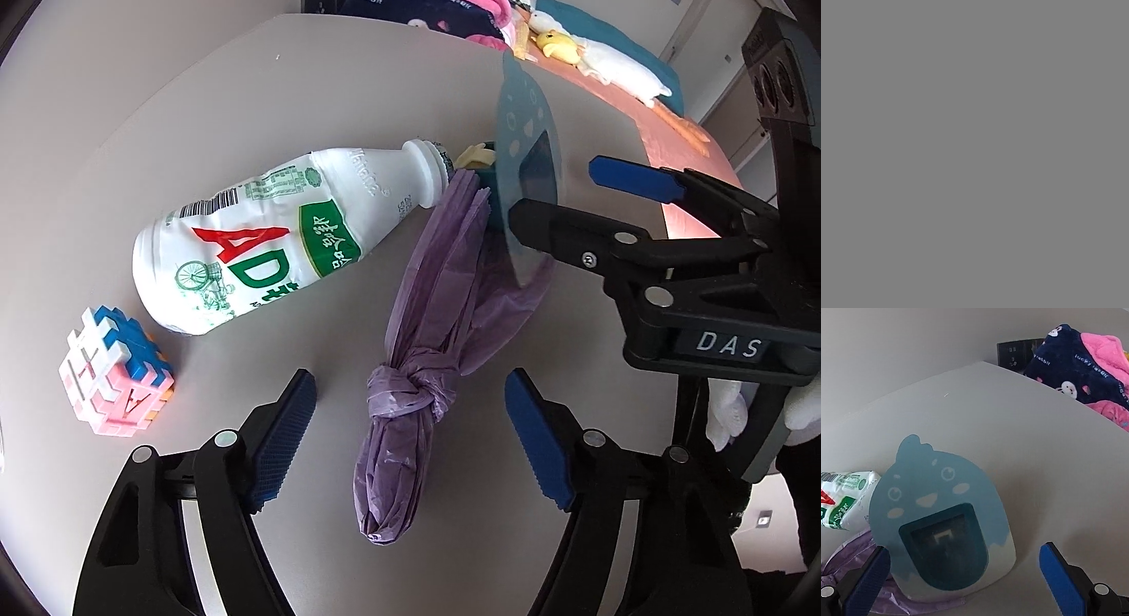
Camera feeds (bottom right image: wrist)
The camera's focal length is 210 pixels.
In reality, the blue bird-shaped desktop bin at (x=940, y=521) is 8 centimetres wide.
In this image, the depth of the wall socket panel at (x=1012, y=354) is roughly 42 centimetres.
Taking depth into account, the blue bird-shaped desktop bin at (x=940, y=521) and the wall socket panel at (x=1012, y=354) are 49 centimetres apart.
